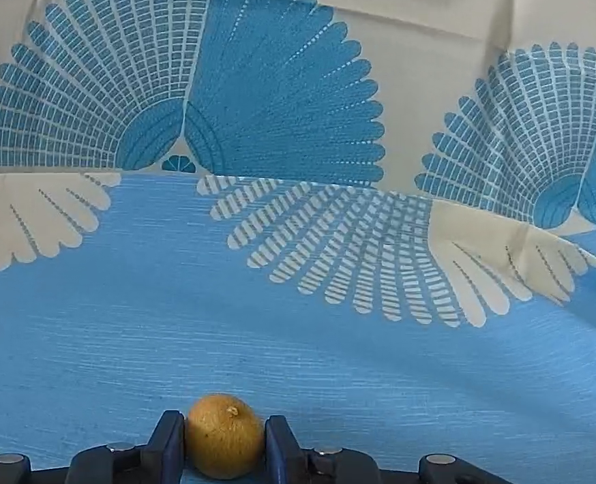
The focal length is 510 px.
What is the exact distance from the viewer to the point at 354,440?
16.7 cm

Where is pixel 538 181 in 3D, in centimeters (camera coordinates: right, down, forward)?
(17.8, -4.8, 34.7)

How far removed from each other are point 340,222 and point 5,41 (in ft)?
0.811

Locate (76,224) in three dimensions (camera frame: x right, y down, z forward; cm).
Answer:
(-11.7, -1.1, 25.5)

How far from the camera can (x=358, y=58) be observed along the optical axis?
32.0 cm

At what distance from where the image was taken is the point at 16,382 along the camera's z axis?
16.5 cm

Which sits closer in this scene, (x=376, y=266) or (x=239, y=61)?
(x=376, y=266)

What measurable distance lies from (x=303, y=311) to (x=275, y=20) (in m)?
0.191

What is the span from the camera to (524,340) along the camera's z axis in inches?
8.81

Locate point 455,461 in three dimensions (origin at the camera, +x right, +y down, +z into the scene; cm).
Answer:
(3.2, 4.1, 9.0)

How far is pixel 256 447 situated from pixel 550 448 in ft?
0.401

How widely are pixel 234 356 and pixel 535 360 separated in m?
0.137

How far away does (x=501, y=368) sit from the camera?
0.210m

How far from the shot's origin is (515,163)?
343 millimetres

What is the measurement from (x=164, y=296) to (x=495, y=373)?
0.503 feet

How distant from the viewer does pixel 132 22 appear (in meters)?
0.296

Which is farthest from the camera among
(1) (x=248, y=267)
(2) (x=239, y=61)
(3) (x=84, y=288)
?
(2) (x=239, y=61)

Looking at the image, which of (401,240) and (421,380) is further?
(401,240)

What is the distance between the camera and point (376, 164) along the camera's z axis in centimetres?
33.8

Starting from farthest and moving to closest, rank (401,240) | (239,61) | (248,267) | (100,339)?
(239,61) > (401,240) > (248,267) > (100,339)

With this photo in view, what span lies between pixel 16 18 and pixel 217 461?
30.7cm

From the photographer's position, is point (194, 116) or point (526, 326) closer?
point (526, 326)

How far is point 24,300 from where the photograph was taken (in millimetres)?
210
